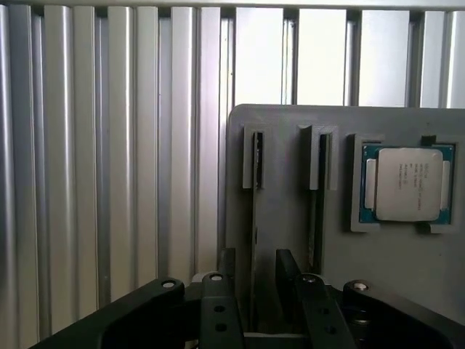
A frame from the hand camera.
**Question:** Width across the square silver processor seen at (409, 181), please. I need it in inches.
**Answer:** Probably around 1.5in.

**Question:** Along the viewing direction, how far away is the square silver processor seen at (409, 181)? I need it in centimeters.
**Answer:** Approximately 16.2cm.

